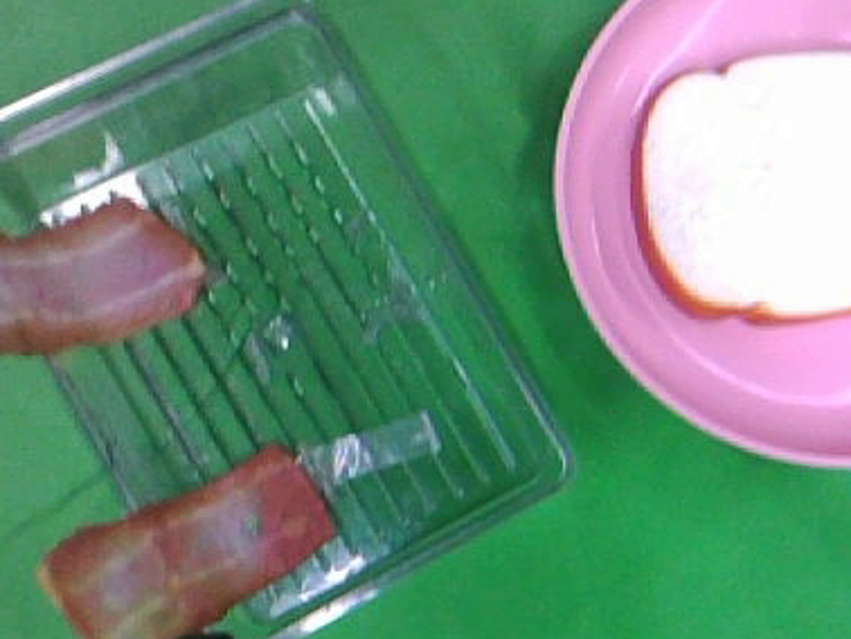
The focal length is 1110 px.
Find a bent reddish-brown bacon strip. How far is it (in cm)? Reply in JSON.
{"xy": [140, 581], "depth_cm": 33.0}
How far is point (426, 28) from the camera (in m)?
0.426
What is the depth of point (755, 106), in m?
0.410
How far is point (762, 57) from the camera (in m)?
0.430
